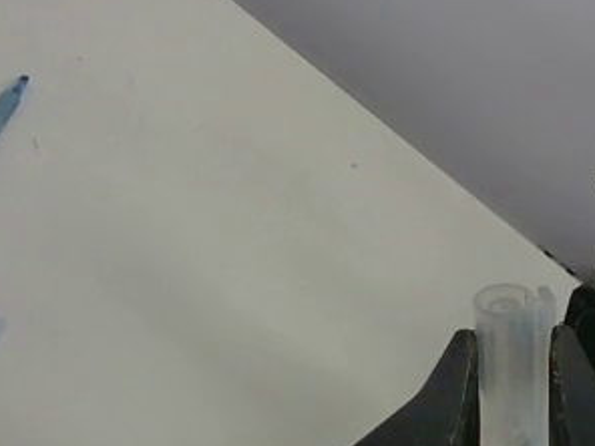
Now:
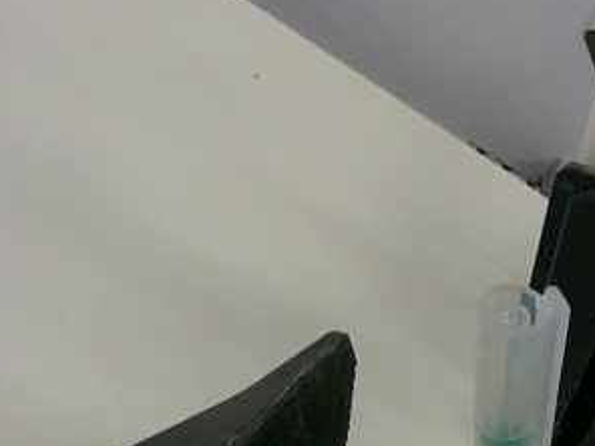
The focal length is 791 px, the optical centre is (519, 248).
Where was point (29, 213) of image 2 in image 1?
[151, 265]
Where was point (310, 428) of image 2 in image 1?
on the gripper
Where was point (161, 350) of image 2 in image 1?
[249, 401]
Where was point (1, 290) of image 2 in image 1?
[120, 330]
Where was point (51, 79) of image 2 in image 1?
[182, 151]
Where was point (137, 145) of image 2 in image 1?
[247, 216]
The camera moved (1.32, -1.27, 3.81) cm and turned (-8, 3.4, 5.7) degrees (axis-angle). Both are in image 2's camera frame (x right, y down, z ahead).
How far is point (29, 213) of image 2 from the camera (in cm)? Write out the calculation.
In image 1: (151, 265)
Lens distortion: too large to triangulate
Depth ~ 42.9 cm
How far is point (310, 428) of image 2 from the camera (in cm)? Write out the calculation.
In image 1: it moves with the camera, so can't triangulate
Depth ~ 12.1 cm
